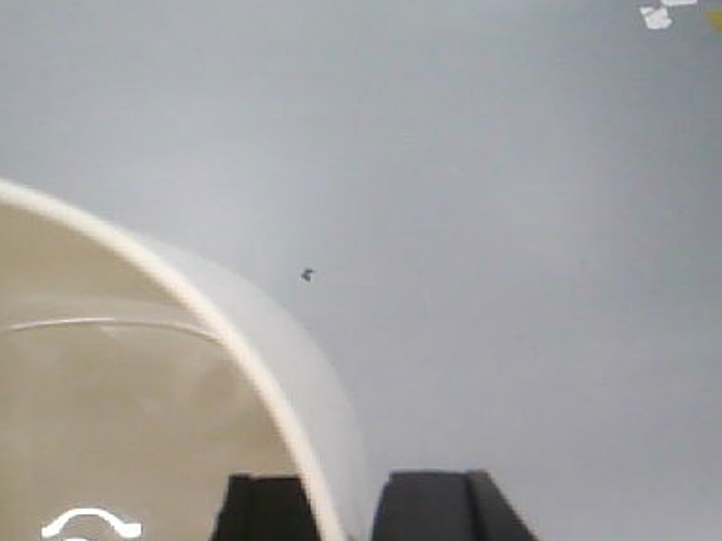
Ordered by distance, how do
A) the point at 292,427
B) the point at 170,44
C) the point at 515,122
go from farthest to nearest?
the point at 170,44
the point at 515,122
the point at 292,427

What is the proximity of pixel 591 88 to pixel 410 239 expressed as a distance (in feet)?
1.514

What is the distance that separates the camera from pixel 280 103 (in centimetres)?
166.2

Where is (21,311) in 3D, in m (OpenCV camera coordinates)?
(-0.059, 0.007, 0.165)

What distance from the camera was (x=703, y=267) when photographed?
1.377 metres

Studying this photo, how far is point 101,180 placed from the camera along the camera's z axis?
1.560 metres

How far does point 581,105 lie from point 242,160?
58.4cm

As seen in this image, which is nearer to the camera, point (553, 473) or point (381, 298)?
point (553, 473)

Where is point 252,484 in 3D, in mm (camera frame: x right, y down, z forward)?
(-13, 26, 113)

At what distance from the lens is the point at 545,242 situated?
142.5 centimetres

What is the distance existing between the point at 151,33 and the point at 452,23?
0.576 meters

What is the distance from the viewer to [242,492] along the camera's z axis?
0.365 feet

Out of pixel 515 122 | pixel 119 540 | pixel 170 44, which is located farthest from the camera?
pixel 170 44

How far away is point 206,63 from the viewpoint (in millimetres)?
1744

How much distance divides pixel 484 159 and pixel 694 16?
0.535 meters

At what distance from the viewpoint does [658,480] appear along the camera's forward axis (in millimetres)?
1172

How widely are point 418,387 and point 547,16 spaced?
0.850 metres

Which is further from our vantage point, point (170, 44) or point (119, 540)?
point (170, 44)

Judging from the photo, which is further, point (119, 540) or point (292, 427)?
point (119, 540)

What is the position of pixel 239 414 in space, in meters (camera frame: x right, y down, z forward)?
(-0.023, 0.027, 0.178)

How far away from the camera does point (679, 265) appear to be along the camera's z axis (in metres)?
1.382

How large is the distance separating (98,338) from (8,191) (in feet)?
0.155

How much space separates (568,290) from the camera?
53.82 inches
